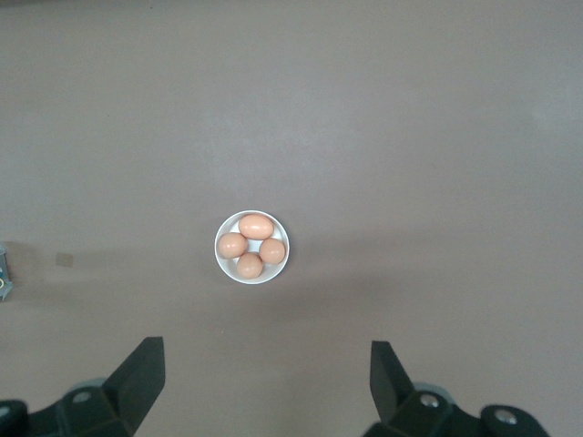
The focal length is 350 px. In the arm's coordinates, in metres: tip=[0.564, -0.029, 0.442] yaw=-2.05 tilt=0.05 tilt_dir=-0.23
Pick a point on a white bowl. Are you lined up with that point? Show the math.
White bowl: pixel (271, 270)
Spot straight below the gripper: (287, 238)
Gap right in the picture ~ -0.027 m
Gap up in the picture ~ -0.052 m
Picture right, in the arm's axes = (cos(yaw), sin(yaw)) = (cos(-2.05), sin(-2.05)) = (-0.461, -0.887)
Picture up, in the arm's axes = (-sin(yaw), cos(yaw)) = (0.887, -0.461)
Move = gap right * picture right + gap up * picture up = -0.027 * (-0.461, -0.887) + (-0.052) * (0.887, -0.461) = (-0.034, 0.048) m
Target = tip + move = (0.564, -0.029) + (-0.034, 0.048) = (0.530, 0.019) m
Distance to move = sqrt((-0.034)**2 + 0.048**2) = 0.059 m
Lined up (within 0.02 m)? 0.059 >= 0.02, so no
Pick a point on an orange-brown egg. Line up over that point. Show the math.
Orange-brown egg: pixel (250, 266)
Spot straight below the gripper: (287, 238)
Gap right in the picture ~ -0.061 m
Gap up in the picture ~ -0.042 m
Picture right, in the arm's axes = (cos(yaw), sin(yaw)) = (cos(-2.05), sin(-2.05)) = (-0.461, -0.887)
Picture up, in the arm's axes = (-sin(yaw), cos(yaw)) = (0.887, -0.461)
Move = gap right * picture right + gap up * picture up = -0.061 * (-0.461, -0.887) + (-0.042) * (0.887, -0.461) = (-0.009, 0.073) m
Target = tip + move = (0.564, -0.029) + (-0.009, 0.073) = (0.555, 0.044) m
Distance to move = sqrt((-0.009)**2 + 0.073**2) = 0.074 m
Lined up before moving (within 0.02 m)? 0.074 >= 0.02, so no
